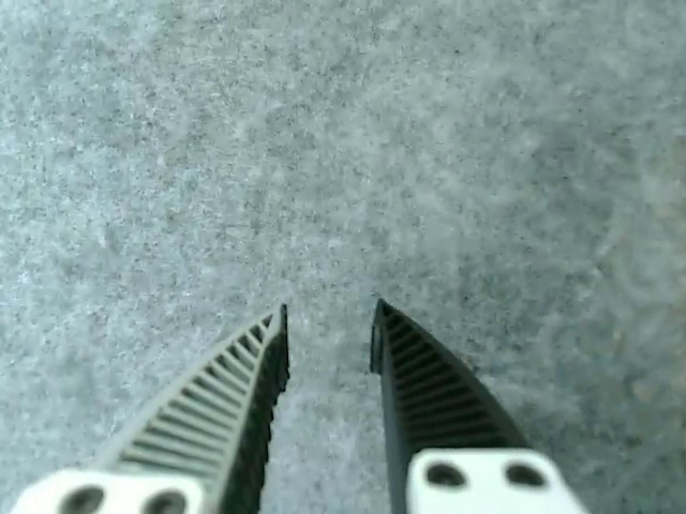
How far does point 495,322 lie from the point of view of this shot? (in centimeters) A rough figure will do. Point 495,322 appears at a camera distance of 16 centimeters.
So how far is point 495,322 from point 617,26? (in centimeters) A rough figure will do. A straight line from point 495,322 to point 617,26 would be 11 centimeters long.
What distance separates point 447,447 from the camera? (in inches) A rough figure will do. In camera coordinates, point 447,447 has a depth of 3 inches.
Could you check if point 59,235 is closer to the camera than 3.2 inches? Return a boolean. False
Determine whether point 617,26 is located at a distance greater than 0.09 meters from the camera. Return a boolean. True
